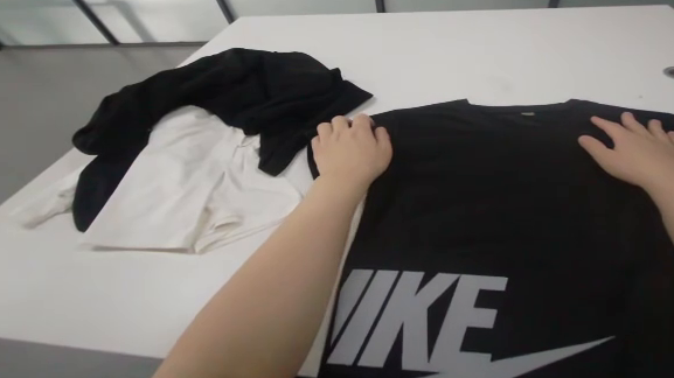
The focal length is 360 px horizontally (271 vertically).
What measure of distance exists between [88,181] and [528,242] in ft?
1.980

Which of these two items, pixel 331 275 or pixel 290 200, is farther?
pixel 290 200

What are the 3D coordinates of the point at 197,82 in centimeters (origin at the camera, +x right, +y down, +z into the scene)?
(-25.3, -25.3, 65.2)

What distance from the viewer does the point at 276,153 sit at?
22.83 inches

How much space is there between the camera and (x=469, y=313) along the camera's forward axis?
40.2 centimetres

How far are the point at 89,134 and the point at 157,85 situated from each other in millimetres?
141

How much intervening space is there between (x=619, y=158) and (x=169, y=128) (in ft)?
2.159

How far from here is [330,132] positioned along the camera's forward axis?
1.703 ft

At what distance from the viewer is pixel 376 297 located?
0.432m

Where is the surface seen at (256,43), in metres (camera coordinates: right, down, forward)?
(-0.200, -0.456, 0.812)

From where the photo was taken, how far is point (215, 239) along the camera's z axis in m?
0.515

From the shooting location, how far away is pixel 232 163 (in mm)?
588

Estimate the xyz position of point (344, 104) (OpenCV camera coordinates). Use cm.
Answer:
(1.2, -19.8, 63.2)

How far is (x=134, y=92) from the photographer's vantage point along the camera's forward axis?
0.623 meters

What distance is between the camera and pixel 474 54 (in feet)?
2.175

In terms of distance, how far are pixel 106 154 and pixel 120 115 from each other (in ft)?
0.254

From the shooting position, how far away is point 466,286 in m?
0.419

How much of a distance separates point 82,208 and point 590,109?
779mm

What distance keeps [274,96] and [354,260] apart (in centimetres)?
39.8
